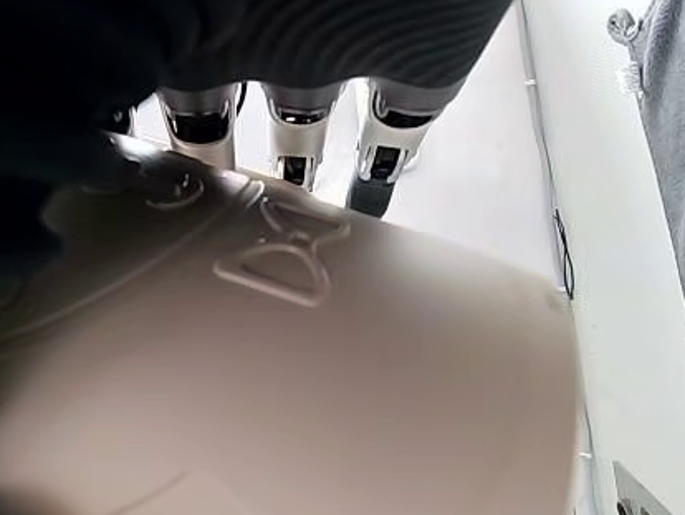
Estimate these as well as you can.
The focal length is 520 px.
The surface at (282, 80) lies at roughly 9.0 centimetres from the camera.
The depth of the surface at (540, 207) is 73.4 centimetres.
From the lens, the surface at (232, 434) is about 6.8 centimetres away.
